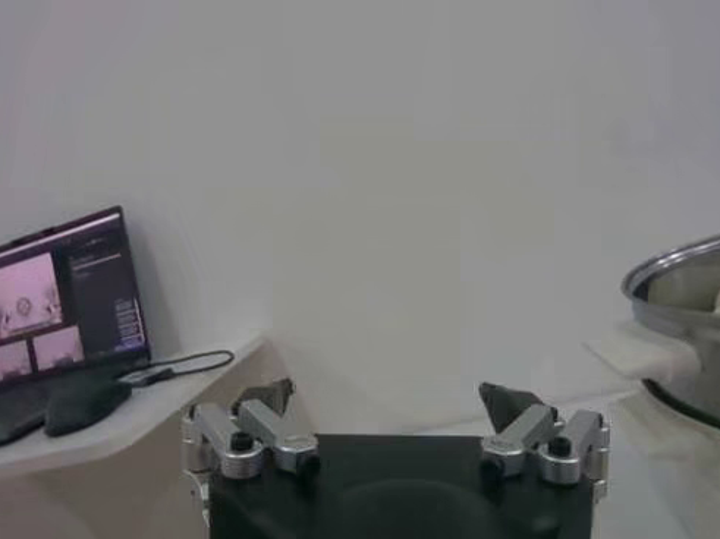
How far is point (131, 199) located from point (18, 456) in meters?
0.480

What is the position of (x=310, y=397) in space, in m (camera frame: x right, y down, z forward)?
(-0.080, 0.206, 0.774)

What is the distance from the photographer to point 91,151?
0.867m

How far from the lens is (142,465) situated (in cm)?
87.0

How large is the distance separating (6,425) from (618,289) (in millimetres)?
791

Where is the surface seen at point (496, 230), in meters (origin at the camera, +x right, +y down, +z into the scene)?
(0.193, -0.055, 0.682)

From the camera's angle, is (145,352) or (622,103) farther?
(145,352)

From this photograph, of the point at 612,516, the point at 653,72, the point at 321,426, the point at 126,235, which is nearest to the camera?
the point at 612,516

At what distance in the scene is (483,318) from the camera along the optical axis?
0.692 meters

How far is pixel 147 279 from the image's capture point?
0.849m

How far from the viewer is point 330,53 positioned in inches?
29.05

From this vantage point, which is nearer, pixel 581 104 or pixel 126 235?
pixel 581 104

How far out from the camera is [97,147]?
0.863 m

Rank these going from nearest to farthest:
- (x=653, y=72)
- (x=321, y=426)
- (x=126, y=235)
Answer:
1. (x=653, y=72)
2. (x=321, y=426)
3. (x=126, y=235)

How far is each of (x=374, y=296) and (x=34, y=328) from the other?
633 mm

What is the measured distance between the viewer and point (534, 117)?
662 millimetres

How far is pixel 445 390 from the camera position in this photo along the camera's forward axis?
711 mm

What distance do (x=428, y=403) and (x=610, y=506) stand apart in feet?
1.004

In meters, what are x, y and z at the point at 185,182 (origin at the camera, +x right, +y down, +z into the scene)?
(-0.293, -0.146, 0.817)

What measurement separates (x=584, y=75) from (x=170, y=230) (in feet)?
2.228

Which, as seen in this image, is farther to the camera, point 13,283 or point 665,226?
point 13,283

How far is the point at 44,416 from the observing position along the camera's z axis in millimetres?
579

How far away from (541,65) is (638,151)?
0.569 ft
